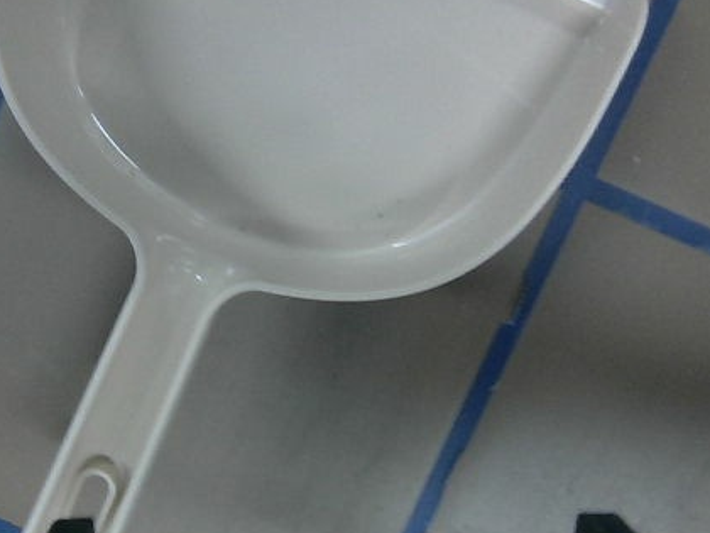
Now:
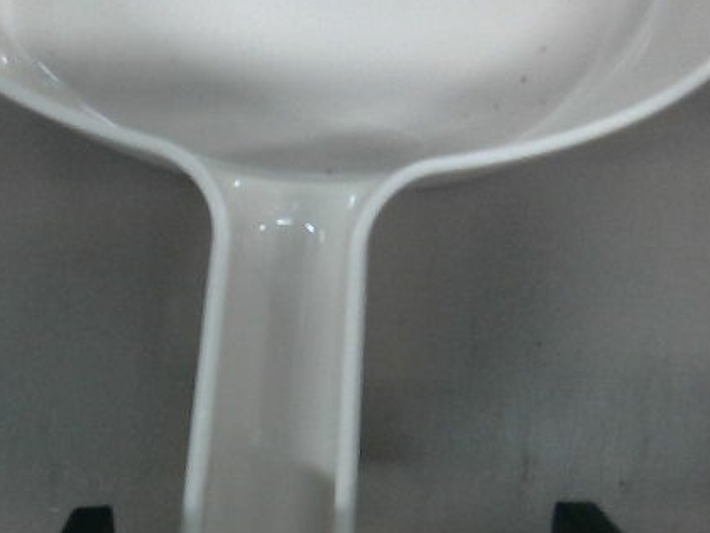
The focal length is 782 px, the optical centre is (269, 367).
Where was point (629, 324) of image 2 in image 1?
[391, 387]
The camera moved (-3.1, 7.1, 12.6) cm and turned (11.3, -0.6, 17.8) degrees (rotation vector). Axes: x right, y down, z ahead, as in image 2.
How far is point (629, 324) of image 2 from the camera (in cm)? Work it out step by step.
In image 1: (391, 387)
Lens distortion: small
With the camera's turn undone = (391, 387) rotated by (-11.3, 0.6, -17.8) degrees = (426, 501)
Parallax in x = 426 - 629 = -203 px
Pixels from centre = 426 - 269 = 157 px
Depth = (focal length × move right - pixels from centre × move ahead) / parallax = (782 × (-3.1) - 157 × 12.6) / (-203) = (-2424.2 - 1978.2) / (-203) = -4402.4 / (-203) = 21.7 cm
